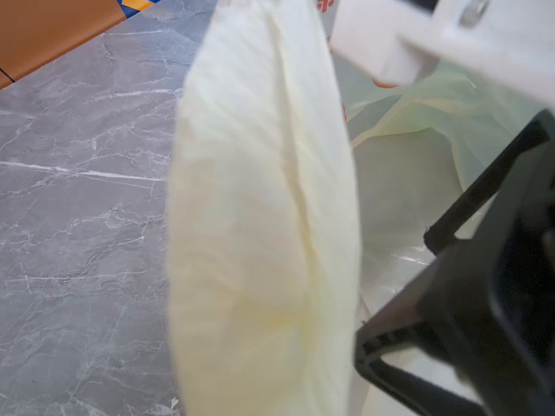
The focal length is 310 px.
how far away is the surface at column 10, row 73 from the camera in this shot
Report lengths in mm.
515 millimeters
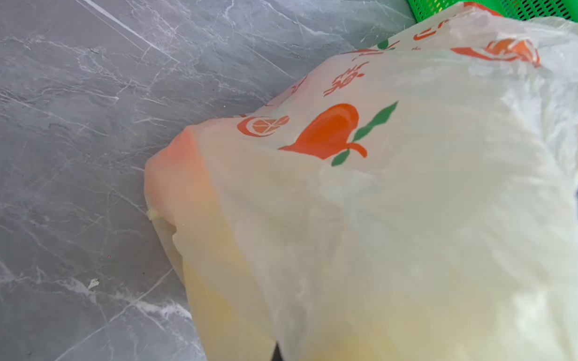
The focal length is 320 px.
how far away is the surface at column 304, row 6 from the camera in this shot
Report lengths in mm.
402 millimeters
